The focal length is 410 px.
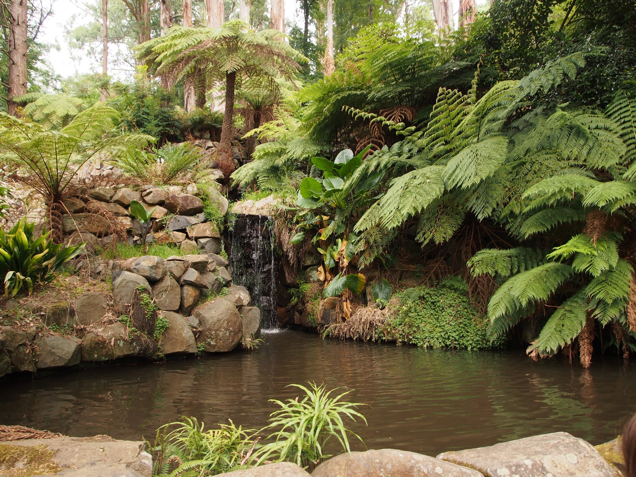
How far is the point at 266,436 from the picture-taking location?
2744 millimetres

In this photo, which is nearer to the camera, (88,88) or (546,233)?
(546,233)

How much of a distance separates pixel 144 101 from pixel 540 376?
11.0 metres

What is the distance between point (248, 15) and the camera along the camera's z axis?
55.8 ft

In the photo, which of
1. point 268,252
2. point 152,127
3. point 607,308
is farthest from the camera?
point 152,127

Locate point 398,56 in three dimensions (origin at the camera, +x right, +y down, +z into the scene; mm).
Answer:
(1273, -2896, 6496)

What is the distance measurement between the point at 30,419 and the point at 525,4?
27.3 ft

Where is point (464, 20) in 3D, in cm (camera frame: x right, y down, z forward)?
(395, -587, 1099)

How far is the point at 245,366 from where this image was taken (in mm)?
4910

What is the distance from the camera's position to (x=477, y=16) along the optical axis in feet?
24.2

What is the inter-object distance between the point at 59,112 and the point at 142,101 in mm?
2279

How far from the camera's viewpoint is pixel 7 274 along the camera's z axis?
15.1ft

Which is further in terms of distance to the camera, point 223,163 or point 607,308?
point 223,163

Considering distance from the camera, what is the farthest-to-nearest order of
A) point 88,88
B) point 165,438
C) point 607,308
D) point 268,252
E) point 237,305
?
point 88,88, point 268,252, point 237,305, point 607,308, point 165,438

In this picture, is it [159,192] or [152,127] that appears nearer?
[159,192]

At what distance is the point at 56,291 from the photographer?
17.0ft

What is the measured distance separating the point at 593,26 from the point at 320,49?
43.4 feet

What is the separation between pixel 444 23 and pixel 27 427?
1615 centimetres

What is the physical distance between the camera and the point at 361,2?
19125mm

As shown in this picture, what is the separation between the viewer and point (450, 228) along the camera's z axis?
5316 millimetres

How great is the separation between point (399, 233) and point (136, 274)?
402cm

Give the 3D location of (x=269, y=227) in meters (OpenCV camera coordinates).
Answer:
(-0.95, -0.21, 8.02)

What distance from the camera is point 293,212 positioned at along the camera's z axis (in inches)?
304
